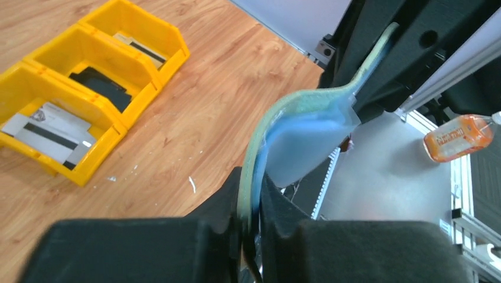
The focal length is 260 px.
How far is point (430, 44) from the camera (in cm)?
13.1
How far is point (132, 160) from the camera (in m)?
0.46
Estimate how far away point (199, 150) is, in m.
0.52
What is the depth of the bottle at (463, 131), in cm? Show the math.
Actual size ≈ 10.7 cm
Edges: (458, 116), (471, 152)
Apparent size = √((471 − 458)² + (152 − 116)²) = 38 px
Distance = focal length × actual size / apparent size = 260 × 10.7 / 38 = 73.2 cm
